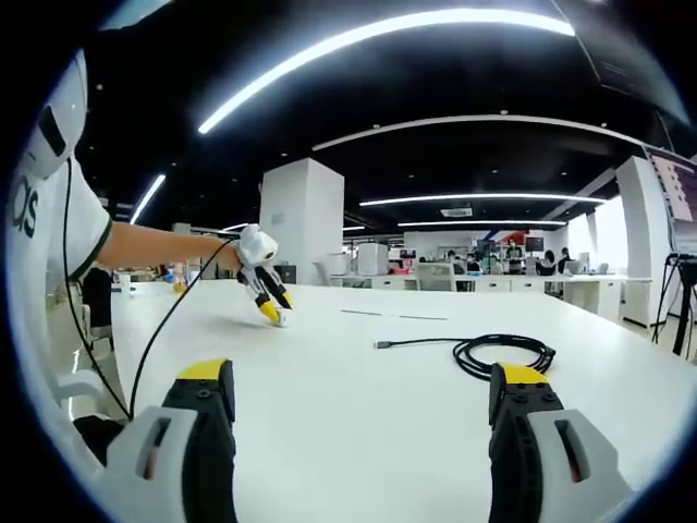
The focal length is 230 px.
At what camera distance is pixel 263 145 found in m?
2.94

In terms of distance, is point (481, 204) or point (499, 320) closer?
point (499, 320)

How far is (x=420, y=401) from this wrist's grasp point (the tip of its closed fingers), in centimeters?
11.0

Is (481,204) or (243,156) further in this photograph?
(481,204)

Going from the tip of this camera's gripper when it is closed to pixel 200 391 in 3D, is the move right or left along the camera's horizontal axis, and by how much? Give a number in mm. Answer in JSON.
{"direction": "left", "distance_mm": 79}

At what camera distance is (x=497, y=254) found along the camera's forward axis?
539.8cm

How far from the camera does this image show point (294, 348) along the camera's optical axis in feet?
1.12

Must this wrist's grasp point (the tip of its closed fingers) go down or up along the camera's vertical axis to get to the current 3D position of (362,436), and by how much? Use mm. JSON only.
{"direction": "down", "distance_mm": 76}

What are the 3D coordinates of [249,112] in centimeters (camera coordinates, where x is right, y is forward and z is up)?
(-140.2, 216.6, 193.4)

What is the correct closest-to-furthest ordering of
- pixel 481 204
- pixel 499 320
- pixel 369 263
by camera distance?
pixel 499 320
pixel 369 263
pixel 481 204

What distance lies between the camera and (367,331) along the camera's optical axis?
0.45m

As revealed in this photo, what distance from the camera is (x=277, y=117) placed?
2353mm

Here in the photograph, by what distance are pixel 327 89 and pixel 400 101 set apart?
854 millimetres

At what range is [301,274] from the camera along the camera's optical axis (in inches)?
129.03

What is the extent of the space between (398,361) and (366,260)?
8.351 feet

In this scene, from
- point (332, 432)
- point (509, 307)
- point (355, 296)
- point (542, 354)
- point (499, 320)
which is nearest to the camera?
point (332, 432)

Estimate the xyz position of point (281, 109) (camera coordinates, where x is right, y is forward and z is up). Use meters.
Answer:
(-0.980, 2.218, 1.926)

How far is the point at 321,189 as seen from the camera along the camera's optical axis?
3.59 meters

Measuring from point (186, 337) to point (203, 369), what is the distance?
34.3 centimetres

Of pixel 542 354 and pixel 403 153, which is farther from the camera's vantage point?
pixel 403 153

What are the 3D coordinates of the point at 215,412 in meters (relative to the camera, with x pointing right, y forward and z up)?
(-0.055, 0.060, -0.055)

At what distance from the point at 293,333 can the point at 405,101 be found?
2.79 metres

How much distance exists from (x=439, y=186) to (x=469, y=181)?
687mm

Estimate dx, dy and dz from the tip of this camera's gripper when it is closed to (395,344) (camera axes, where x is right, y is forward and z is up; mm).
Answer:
(44, 229, -71)

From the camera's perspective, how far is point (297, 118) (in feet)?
7.99

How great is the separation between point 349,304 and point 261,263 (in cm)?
38.6

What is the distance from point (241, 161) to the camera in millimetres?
3284
